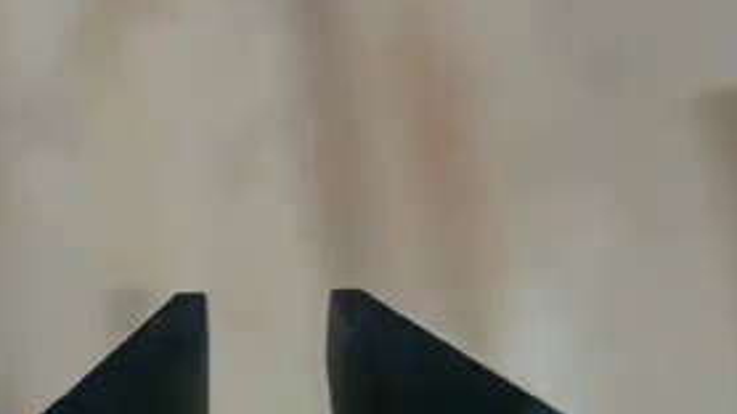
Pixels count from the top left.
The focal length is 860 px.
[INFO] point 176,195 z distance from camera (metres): 0.442
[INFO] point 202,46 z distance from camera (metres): 0.450
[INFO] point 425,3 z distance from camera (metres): 0.404
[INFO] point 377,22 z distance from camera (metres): 0.412
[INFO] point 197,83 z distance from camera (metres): 0.448
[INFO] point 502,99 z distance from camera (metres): 0.382
